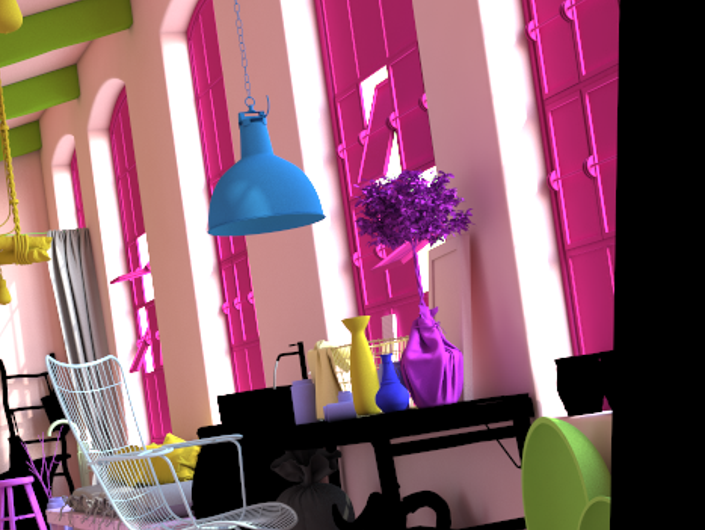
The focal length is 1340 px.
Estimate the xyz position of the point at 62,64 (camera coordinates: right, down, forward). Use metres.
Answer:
(-2.51, -1.74, 11.69)

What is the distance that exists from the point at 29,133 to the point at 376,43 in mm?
7765

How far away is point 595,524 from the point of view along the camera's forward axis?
442 centimetres

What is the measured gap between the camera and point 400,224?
526 cm

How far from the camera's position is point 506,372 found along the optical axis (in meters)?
5.35

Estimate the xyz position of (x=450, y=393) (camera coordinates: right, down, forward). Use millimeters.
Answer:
(381, 499, 5185)

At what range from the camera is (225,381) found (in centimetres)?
924

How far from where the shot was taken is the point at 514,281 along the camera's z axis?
524 centimetres

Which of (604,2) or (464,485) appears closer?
(604,2)

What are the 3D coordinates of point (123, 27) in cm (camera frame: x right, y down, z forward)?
(-171, -175, 1004)

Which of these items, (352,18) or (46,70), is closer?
(352,18)

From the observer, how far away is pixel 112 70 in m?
10.7

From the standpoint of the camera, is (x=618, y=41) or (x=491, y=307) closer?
(x=618, y=41)

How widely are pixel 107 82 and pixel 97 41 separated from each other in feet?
1.19

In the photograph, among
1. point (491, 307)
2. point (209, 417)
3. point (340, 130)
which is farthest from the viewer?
point (209, 417)

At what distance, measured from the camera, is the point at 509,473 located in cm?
540

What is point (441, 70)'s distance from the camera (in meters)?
5.64

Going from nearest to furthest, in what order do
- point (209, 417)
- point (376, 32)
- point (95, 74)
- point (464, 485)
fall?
point (464, 485)
point (376, 32)
point (209, 417)
point (95, 74)

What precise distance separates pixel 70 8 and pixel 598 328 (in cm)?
598

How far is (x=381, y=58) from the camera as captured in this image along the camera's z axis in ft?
21.9

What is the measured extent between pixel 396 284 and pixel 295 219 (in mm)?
816

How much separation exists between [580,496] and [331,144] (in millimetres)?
3004

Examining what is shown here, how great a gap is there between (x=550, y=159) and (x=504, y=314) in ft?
2.08
